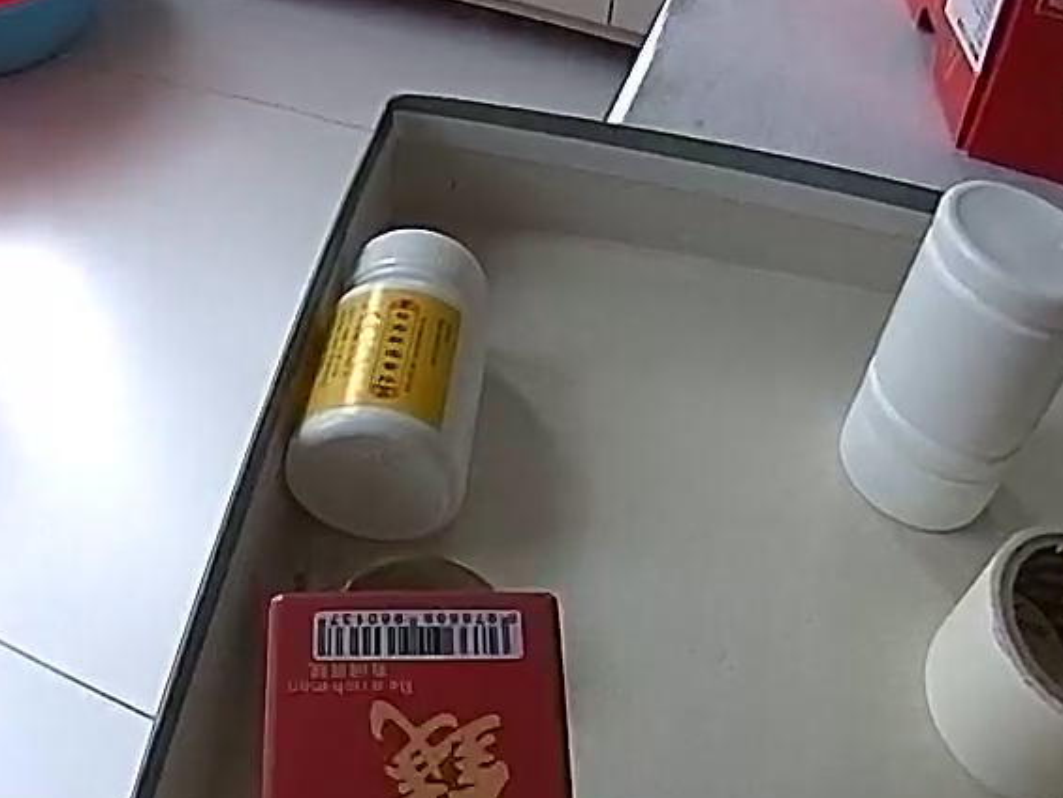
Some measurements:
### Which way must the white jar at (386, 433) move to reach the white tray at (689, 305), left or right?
Right

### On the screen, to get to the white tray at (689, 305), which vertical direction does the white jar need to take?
Up

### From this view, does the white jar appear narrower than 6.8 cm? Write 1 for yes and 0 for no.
1

